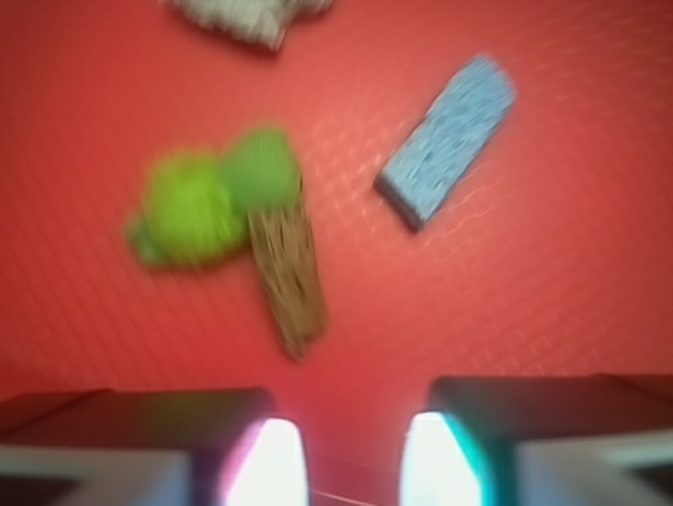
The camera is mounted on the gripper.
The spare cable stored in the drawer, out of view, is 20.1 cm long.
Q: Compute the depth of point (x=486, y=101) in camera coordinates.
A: 19.1 cm.
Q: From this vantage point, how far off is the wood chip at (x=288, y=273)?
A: 18.8 cm.
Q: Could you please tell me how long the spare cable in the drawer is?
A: 20.1 cm
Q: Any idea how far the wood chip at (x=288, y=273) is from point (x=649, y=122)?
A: 18.1 cm.
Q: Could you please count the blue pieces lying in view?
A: There is one blue piece in view.
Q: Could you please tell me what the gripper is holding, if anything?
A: Nothing at the moment.
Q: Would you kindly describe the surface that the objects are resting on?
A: The objects are resting on a red surface with a faint woven-looking texture.
